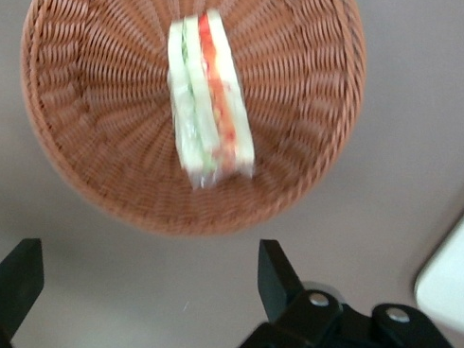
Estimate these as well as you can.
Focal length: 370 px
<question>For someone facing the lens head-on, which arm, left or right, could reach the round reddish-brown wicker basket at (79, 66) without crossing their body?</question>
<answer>right</answer>
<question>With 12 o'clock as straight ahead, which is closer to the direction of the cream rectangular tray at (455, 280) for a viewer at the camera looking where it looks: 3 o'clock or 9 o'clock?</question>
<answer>3 o'clock</answer>
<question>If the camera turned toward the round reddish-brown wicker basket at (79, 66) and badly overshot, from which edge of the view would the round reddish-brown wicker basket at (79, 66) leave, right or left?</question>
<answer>right</answer>
